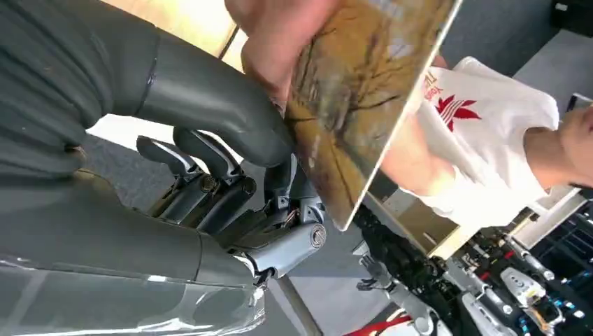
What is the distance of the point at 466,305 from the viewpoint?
1.580 m

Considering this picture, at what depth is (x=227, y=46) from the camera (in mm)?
434

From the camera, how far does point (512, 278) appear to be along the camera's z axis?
341.0 centimetres

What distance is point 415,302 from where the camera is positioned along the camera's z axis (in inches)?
60.63

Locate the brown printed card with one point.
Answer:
(356, 92)

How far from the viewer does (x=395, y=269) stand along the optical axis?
1.797 m

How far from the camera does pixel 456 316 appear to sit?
1557 millimetres

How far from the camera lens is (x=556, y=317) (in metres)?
3.233

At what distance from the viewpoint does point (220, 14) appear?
0.405 meters
